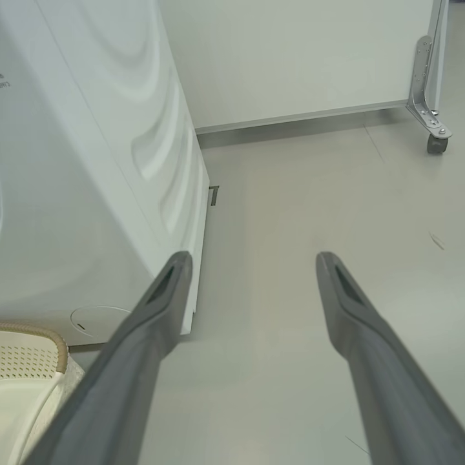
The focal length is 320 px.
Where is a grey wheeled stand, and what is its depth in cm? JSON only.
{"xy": [418, 107], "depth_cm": 79.5}
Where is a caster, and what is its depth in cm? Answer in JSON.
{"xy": [438, 144], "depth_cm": 71.8}
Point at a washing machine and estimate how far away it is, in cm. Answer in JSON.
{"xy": [10, 95], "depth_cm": 22.9}
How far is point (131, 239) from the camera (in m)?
0.343
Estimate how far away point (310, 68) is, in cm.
75.2
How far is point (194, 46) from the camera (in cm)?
72.2
